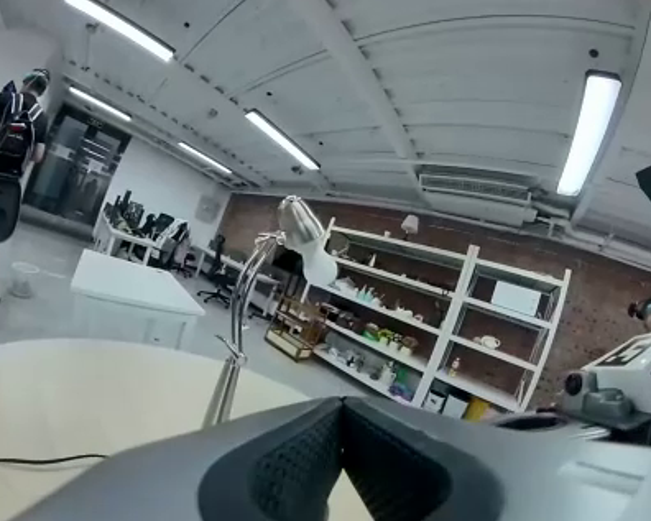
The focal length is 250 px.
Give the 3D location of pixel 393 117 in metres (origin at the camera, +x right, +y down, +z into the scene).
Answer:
(0.666, -1.452, 2.277)

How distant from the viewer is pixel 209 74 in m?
2.59

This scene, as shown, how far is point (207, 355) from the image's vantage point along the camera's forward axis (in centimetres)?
235.7

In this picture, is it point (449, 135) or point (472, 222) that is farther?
point (472, 222)

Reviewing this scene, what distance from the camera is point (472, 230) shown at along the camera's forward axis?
3088mm

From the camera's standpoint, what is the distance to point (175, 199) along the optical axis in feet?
16.97

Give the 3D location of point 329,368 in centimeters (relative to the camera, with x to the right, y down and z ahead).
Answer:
(4.3, 145.6, 313.8)

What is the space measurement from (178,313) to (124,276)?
43.3cm

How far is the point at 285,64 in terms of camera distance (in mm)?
2136

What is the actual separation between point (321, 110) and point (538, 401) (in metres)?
4.30

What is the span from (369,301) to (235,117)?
3360 millimetres

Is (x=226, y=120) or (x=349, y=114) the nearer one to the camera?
(x=349, y=114)

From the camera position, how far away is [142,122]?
4015 mm

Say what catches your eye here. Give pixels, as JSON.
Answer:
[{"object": "lamp", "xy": [234, 341]}]

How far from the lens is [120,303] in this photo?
0.87 m

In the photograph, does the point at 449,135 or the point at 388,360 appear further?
the point at 388,360

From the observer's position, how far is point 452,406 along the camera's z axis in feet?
6.87

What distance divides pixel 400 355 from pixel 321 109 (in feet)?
10.05
